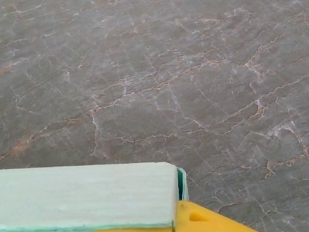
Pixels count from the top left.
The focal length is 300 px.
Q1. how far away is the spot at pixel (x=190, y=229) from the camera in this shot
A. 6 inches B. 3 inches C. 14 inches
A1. B

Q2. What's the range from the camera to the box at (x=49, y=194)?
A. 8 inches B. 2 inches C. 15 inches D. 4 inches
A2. D

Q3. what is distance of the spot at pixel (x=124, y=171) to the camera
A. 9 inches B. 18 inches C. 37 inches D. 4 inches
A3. D

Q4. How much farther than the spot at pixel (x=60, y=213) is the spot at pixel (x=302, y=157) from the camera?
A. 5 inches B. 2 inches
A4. A

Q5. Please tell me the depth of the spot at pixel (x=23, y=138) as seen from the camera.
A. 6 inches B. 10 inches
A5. B

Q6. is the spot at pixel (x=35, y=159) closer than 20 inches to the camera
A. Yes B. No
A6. A

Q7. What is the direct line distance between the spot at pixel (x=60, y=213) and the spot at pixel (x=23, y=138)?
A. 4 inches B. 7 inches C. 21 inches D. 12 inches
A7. B

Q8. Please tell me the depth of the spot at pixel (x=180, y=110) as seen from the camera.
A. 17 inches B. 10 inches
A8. B

